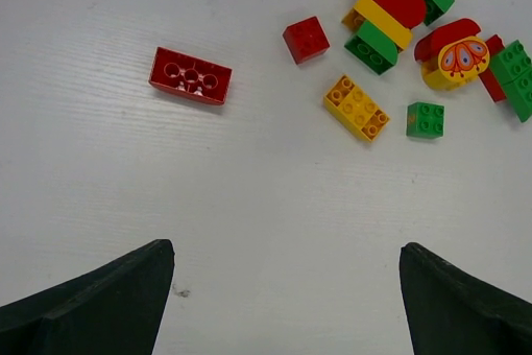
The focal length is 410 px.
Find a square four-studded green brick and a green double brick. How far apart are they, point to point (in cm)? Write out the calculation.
Square four-studded green brick: at (424, 116), depth ≈ 40.3 cm
Green double brick: at (370, 45), depth ≈ 37.5 cm
Offset across the image ≈ 8.3 cm
Depth offset = 40.3 − 37.5 = 2.8 cm
Distance = √(offset across the image² + depth offset²) = √(8.3² + 2.8²) = 8.8 cm
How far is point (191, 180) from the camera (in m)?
0.36
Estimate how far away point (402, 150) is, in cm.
41.7
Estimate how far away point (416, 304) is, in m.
0.13
